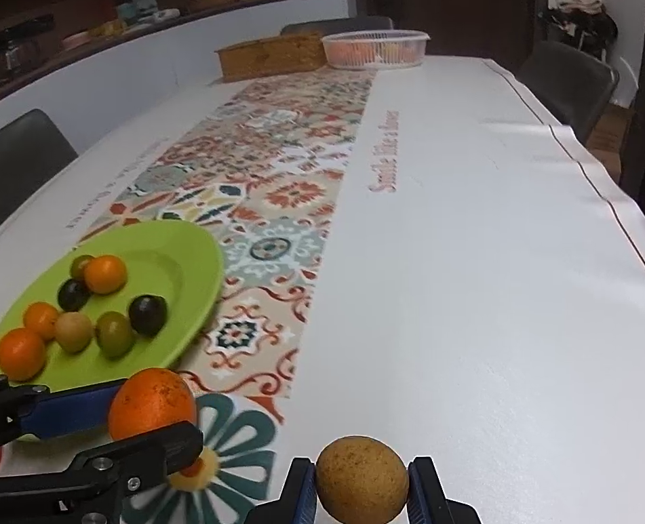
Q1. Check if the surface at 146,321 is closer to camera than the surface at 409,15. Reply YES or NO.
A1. YES

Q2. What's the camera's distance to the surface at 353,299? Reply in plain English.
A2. It's roughly 26.6 centimetres from the lens.

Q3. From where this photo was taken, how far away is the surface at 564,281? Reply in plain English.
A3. That's 25.8 centimetres.

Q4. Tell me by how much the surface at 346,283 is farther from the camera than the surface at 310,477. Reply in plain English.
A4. 17.9 centimetres behind.

